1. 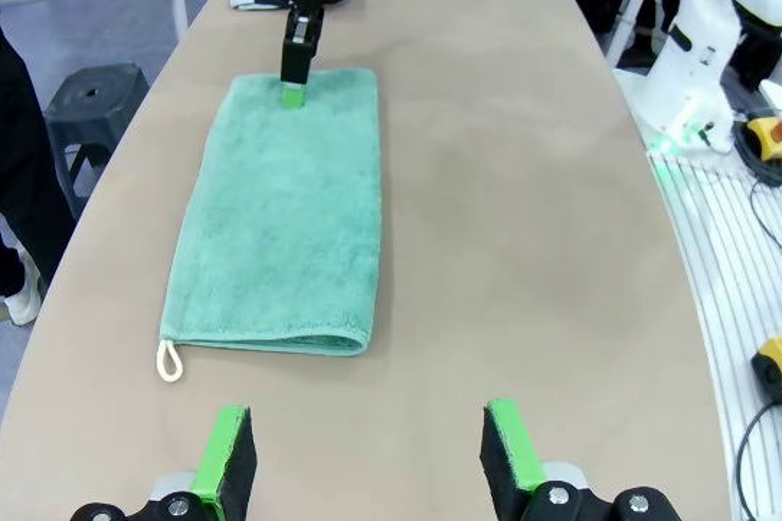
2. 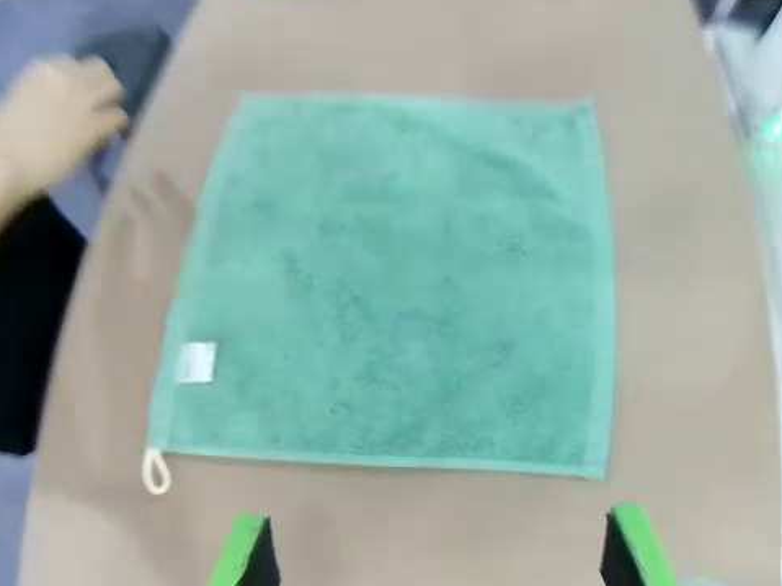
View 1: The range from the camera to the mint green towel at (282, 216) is 46 centimetres.
